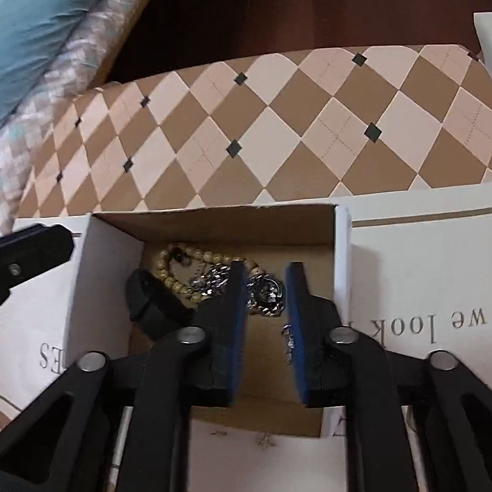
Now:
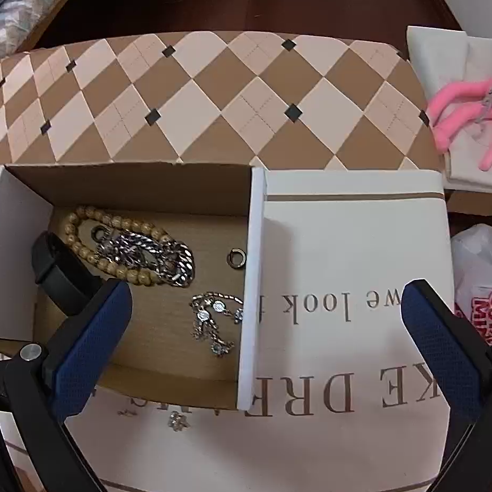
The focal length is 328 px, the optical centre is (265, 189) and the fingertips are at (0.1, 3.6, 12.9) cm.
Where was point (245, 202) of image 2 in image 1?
[331, 234]
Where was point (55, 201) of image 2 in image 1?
[145, 238]
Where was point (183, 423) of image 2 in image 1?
[271, 443]
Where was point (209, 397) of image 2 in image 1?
[297, 426]
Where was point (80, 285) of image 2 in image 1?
[176, 318]
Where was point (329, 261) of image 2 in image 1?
[416, 284]
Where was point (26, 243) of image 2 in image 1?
[120, 281]
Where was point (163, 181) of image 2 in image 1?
[250, 219]
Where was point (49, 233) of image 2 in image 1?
[141, 270]
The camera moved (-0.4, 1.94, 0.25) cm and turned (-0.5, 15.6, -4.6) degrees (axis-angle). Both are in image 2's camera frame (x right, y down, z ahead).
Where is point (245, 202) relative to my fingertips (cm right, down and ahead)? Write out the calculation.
In image 1: (331, 234)
Lens distortion: small
With the camera's turn undone = (331, 234) rotated by (0.5, -15.6, 4.6) degrees = (237, 232)
Parallax in y = 232 - 202 = 30 px
Pixels from centre = 232 - 189 = 43 px
Depth = (focal length * move down - pixels from centre * move ahead) / parallax = (328 * 1.94 - 43 * 0.25) / 30 = (636.32 - 10.75) / 30 = 625.57 / 30 = 20.9 cm
Right of the camera = (x - centre x) * depth / focal length = (245 - 265) * 20.9 / 328 = -1.3 cm
Down from the camera = (y - centre y) * depth / focal length = (202 - 189) * 20.9 / 328 = 0.8 cm
From the fingertips = (right, down, depth) - fingertips = (-1.3, 0.8, 20.9) - (0.1, 3.6, 12.9) = (-1.4, -2.8, 8.0) cm
Is that point where the fingertips would close? no
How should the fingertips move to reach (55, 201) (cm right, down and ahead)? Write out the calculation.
In image 1: (145, 238)
Lens distortion: too large to triangulate
Depth ~ 22.0 cm
Right of the camera ~ -16.6 cm
Down from the camera ~ 0.9 cm
From the fingertips = (right, down, depth) - fingertips = (-16.6, 0.9, 22.0) - (0.1, 3.6, 12.9) = (-16.7, -2.7, 9.1) cm
Is that point where the fingertips would close? no
